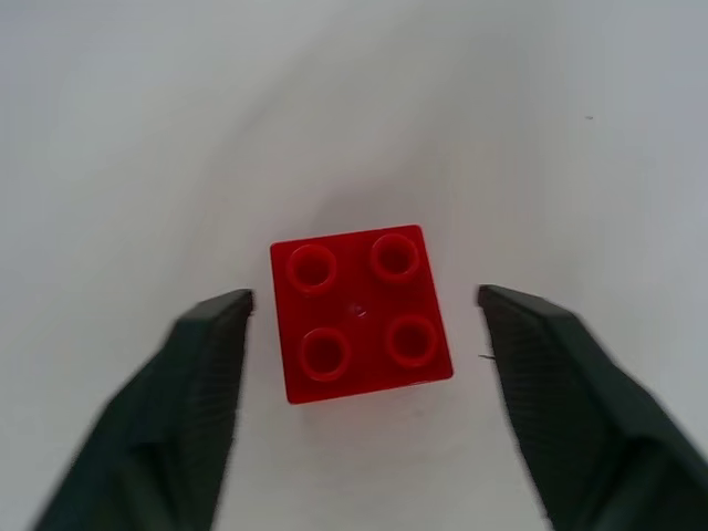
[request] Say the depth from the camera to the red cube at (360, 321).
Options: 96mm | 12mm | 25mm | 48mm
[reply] 96mm
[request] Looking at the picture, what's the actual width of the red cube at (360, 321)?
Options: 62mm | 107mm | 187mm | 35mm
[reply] 35mm
